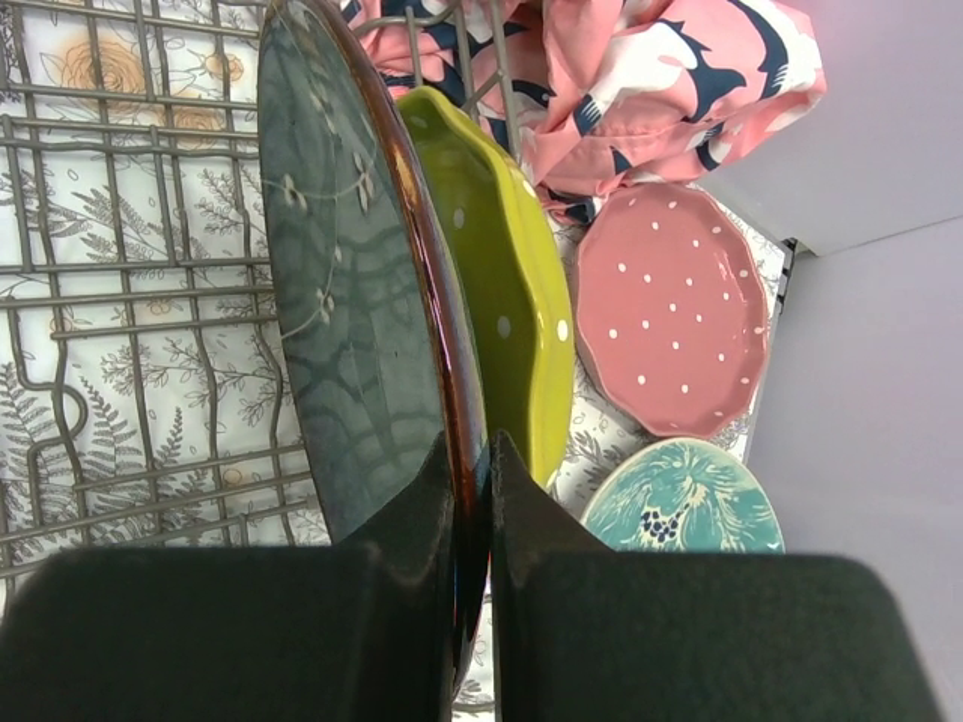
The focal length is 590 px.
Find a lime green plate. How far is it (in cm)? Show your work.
Pixel: (497, 229)
Opposite edges: (459, 109), (558, 463)
Size in the image = sqrt((558 - 459)^2 + (463 - 109)^2) = 368 px
Real size ≈ 12.2 cm
Distance = focal length * real size / size in the image = 590 * 12.2 / 368 = 19.6 cm
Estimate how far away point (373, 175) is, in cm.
15.9
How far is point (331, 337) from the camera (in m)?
0.217
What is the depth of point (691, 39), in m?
0.308
